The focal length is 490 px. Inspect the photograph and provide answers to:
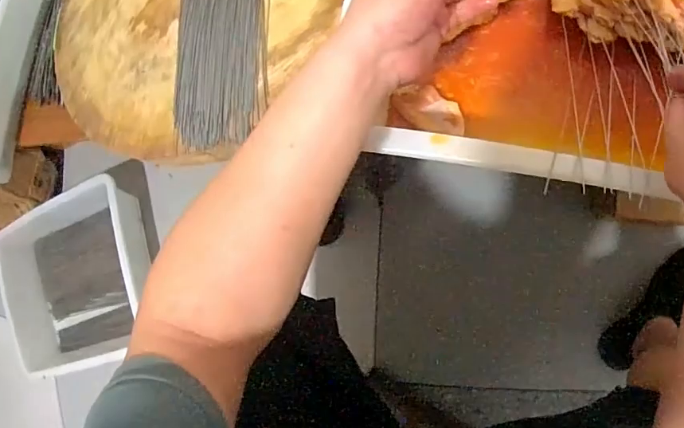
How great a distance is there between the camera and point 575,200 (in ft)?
2.430

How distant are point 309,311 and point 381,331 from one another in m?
0.339

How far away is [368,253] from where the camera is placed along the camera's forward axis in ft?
2.654

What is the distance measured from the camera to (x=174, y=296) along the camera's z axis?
11.27 inches

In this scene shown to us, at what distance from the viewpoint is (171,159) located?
0.496 meters

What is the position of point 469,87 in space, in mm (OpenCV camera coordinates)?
(130, -136, 498)

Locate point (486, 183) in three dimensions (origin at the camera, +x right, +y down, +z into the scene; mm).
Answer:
(232, -51, 770)

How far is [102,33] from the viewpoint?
0.534 m

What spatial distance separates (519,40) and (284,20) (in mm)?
252

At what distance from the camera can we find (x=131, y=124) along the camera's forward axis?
1.666 ft

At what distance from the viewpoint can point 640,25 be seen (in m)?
0.389

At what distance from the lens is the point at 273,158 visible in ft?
0.976

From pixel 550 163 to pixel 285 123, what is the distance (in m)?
0.205

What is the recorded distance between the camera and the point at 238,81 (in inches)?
18.91

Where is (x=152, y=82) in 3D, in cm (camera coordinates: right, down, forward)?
(-22.1, -14.6, 51.3)
